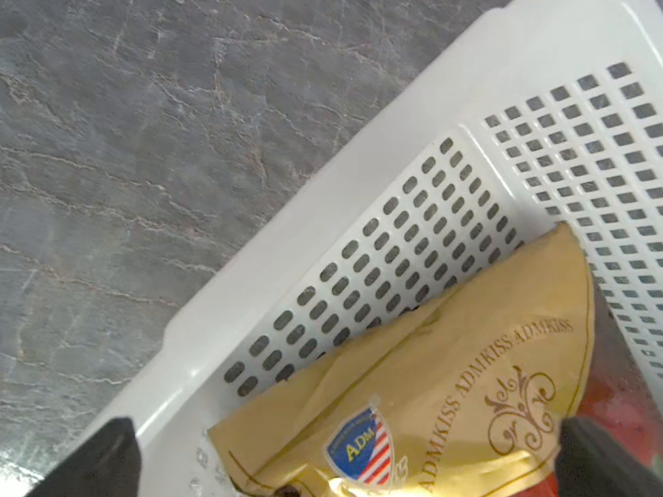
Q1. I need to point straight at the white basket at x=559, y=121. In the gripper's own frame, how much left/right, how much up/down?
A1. 95 millimeters to the right / 22 millimeters up

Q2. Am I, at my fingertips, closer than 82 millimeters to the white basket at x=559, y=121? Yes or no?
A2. no

